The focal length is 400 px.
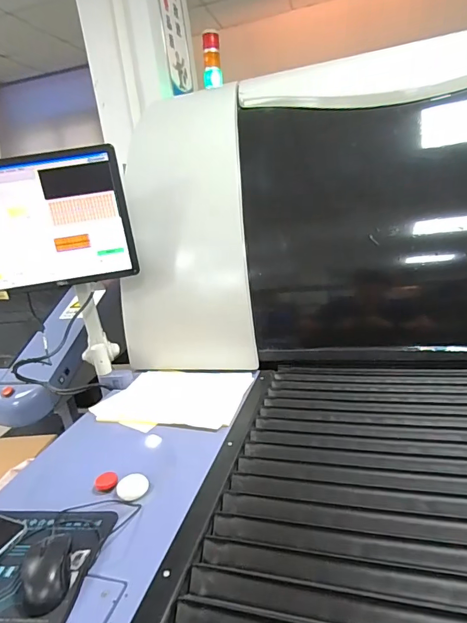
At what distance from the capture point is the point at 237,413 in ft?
2.82

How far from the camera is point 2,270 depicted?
3.193ft

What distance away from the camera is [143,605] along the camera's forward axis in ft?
1.57

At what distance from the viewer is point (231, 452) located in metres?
0.74

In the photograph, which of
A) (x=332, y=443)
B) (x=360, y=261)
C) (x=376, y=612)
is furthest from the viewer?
(x=360, y=261)

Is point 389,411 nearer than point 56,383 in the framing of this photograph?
Yes

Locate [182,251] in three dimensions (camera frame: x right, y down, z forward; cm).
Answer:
(-13.3, -15.8, 106.1)

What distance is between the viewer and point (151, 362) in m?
1.09

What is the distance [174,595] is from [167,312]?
0.69 metres

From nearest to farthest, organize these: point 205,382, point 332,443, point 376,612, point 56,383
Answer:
1. point 376,612
2. point 332,443
3. point 205,382
4. point 56,383

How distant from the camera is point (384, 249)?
171.1 cm

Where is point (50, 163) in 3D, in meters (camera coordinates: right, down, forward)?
(-0.422, -0.340, 0.931)

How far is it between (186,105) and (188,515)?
106.2cm

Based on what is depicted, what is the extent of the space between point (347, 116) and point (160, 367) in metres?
1.24

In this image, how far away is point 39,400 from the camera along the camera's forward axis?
1516mm

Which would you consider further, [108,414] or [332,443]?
[108,414]

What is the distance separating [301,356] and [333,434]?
0.917ft

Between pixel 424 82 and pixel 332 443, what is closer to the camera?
pixel 332 443

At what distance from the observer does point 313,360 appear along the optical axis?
104.1 centimetres

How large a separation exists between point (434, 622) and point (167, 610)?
0.967ft

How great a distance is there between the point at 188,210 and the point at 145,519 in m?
0.72

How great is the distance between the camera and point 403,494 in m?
0.61

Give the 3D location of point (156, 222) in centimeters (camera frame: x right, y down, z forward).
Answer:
(-20.1, -23.3, 106.0)
